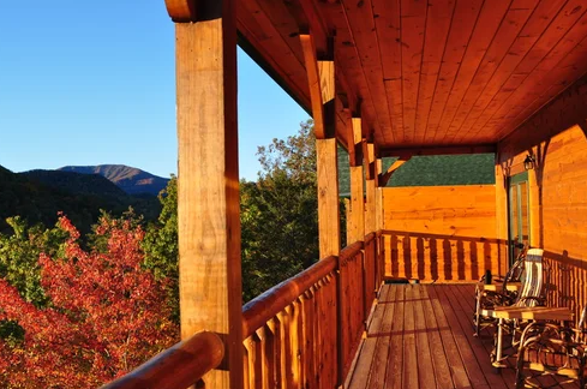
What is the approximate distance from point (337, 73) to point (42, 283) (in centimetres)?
1697

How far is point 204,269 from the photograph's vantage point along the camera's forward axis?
5.00 ft

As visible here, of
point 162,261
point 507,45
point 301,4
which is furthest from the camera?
point 162,261

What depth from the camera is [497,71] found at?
490 centimetres

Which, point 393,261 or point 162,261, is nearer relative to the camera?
point 393,261

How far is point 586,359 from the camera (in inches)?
159

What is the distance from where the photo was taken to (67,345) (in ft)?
54.3

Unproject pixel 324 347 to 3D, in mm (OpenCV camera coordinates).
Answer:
(191, 936, 3499)

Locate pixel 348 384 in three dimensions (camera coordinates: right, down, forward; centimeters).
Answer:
(42, 146, 440)

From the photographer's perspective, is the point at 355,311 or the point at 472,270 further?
the point at 472,270

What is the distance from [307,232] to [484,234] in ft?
53.9

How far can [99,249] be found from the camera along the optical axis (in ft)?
89.2

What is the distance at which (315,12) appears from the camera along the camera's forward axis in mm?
3315

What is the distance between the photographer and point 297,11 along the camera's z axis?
2986mm

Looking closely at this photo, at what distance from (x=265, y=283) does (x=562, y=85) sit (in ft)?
71.4

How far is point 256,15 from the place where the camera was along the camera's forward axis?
11.0ft

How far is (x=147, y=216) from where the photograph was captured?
3525 centimetres

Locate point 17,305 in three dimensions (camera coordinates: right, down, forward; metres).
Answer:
(-7.78, 3.13, 16.02)

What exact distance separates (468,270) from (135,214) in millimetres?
26356

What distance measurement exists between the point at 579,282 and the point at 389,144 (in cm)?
505

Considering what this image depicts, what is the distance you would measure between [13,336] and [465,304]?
18.3 meters

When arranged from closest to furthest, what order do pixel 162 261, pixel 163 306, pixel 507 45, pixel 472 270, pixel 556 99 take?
pixel 507 45 → pixel 556 99 → pixel 472 270 → pixel 163 306 → pixel 162 261

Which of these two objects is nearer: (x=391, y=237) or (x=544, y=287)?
(x=544, y=287)
